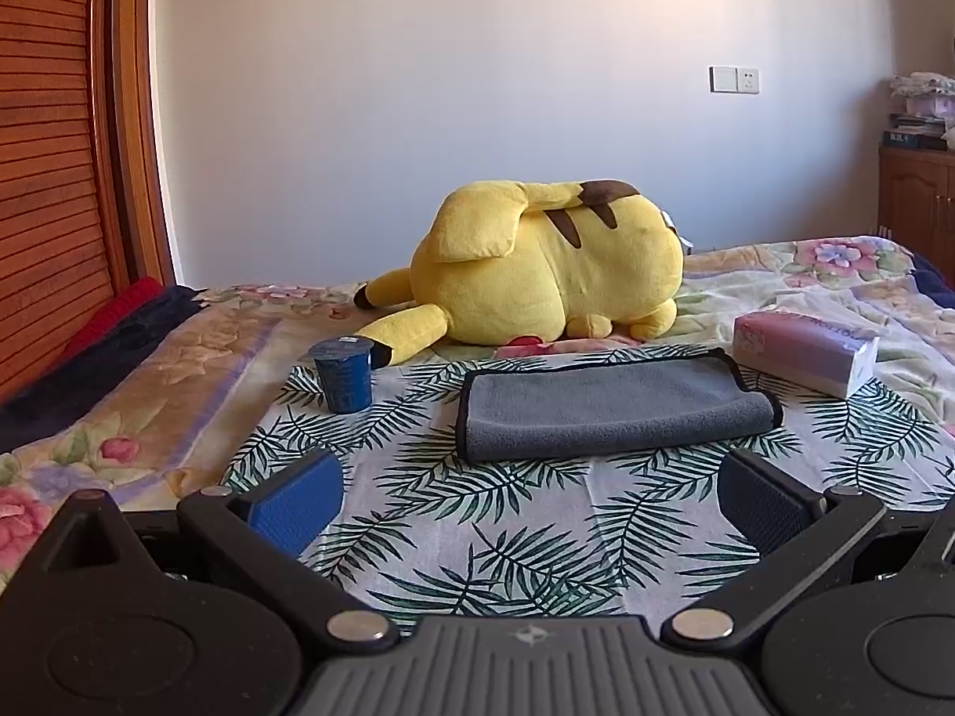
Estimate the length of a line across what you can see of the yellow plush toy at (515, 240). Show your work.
Actual span ≈ 20.8 cm
Opposite edges: (510, 181), (524, 335)
Apparent span = √((524 - 510)² + (335 - 181)²) = 155 px
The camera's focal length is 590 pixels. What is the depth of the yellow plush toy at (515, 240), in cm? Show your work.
Depth = focal length × actual span / apparent span = 590 × 20.8 / 155 = 79.2 cm
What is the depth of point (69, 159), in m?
0.628
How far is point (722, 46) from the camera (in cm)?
160.1
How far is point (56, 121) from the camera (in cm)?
58.9
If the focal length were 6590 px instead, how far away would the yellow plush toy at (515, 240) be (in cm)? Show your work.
Depth = focal length × actual span / apparent span = 6590 × 20.8 / 155 = 884.3 cm
